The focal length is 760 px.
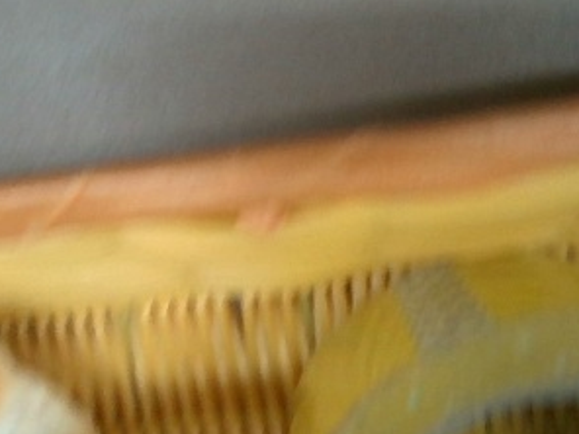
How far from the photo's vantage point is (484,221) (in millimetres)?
158

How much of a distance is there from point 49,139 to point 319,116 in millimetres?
68

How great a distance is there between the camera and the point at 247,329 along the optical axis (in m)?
0.20

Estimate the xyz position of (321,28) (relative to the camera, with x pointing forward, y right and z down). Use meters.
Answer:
(0.189, 0.008, -0.045)

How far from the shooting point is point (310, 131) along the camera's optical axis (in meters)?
0.19

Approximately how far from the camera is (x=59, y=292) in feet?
0.56

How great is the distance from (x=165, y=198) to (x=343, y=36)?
75 millimetres

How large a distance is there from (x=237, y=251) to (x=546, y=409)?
10.0 cm

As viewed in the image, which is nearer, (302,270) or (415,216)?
(415,216)

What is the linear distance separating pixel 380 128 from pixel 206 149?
0.04 m

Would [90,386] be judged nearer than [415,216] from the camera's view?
No

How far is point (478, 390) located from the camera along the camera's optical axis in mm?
144

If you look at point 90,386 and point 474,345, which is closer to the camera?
point 474,345

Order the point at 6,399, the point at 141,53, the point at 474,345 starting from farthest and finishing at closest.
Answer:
1. the point at 141,53
2. the point at 6,399
3. the point at 474,345

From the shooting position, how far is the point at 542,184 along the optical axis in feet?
0.46

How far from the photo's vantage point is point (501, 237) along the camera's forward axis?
17.1 centimetres

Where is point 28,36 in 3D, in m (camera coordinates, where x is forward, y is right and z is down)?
(0.190, -0.064, -0.044)

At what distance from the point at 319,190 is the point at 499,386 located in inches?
2.02

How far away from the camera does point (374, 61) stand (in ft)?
0.62

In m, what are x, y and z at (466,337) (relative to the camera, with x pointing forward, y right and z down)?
(0.144, 0.034, 0.023)

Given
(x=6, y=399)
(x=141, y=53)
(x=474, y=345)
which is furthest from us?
(x=141, y=53)

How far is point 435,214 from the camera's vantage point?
0.491ft
